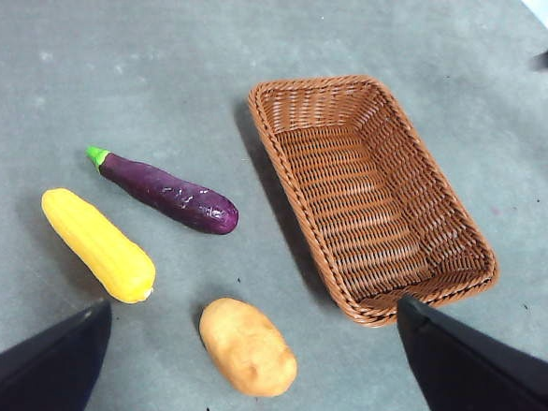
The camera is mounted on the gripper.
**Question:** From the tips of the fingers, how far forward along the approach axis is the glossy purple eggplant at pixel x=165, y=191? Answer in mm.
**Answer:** It's 283mm.

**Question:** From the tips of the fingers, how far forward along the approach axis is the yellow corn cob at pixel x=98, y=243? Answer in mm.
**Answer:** It's 221mm.

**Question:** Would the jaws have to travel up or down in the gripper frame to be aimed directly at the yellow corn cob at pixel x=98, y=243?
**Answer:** In gripper coordinates, pointing straight at the yellow corn cob at pixel x=98, y=243 requires the gripper to move down.

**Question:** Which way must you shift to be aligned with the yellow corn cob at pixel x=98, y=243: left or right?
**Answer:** For the yellow corn cob at pixel x=98, y=243, it's left.

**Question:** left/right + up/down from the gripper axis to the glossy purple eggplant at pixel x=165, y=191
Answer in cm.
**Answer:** In the end effector's frame, pointing the fingers straight at the glossy purple eggplant at pixel x=165, y=191 calls for a shift of 8.8cm left and 4.2cm down.

